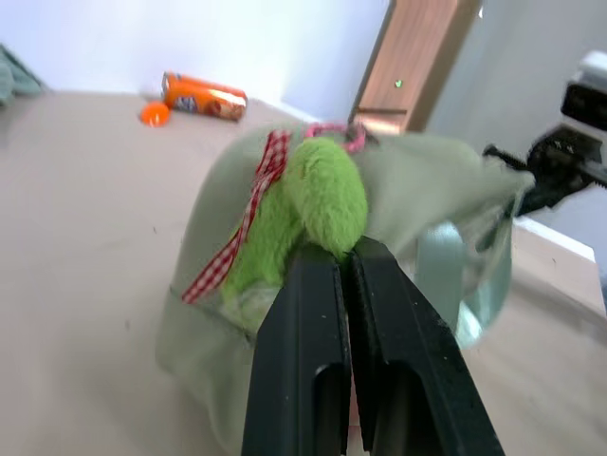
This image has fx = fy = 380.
Prompt: Camera-to-pixel <377, 303> range? Reply in plain English.
Response: In camera coordinates, pixel <377, 303> has a depth of 67 mm.

Prompt: depth from camera for pixel <396, 212>
Reply in plain English.
Response: In camera coordinates, pixel <396, 212> has a depth of 120 mm.

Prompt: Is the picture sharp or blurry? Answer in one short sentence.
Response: The picture is somewhat blurry overall.

Prompt: Guess how far the spot near <327, 203> is from the lens. Reply in plain English.
Response: The camera sees the spot near <327, 203> at a depth of 86 mm.

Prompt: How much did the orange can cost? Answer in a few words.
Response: Can't tell from the photo.

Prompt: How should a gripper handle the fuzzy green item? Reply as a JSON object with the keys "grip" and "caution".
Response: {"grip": "Close gently on the soft fuzzy part", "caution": "Avoid snagging the fabric around it"}

